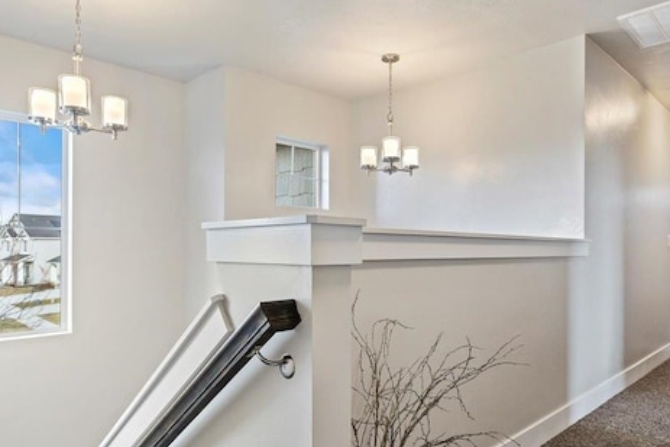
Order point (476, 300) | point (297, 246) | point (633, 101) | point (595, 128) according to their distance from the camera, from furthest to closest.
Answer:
point (633, 101) > point (595, 128) > point (476, 300) > point (297, 246)

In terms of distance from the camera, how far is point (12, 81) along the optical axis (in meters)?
3.46

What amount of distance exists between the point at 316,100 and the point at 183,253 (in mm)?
1896

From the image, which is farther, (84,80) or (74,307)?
(74,307)

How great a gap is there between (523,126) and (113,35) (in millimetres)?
2971

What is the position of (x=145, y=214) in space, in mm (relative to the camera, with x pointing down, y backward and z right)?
(-65, -4010, -1542)

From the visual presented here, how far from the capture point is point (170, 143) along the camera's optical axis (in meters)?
4.23

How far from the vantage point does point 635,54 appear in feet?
11.9

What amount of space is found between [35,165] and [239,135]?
1496mm

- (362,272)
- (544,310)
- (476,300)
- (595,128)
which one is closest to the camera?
(362,272)

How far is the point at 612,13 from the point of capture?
3027mm

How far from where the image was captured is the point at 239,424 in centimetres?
116

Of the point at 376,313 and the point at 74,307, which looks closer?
the point at 376,313

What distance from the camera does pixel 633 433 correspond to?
280cm

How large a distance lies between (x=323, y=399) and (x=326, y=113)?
4098 mm

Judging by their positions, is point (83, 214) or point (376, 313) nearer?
point (376, 313)

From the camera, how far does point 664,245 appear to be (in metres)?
4.75

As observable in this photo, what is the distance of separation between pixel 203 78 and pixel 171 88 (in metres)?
0.32

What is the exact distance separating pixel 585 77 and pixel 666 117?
224 centimetres

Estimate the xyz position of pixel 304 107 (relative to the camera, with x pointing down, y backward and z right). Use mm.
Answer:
(-1072, -4624, -282)

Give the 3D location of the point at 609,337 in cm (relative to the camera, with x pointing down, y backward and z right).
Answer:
(84, -353, 202)

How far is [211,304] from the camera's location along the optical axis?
124 centimetres

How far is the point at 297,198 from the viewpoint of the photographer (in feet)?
15.4
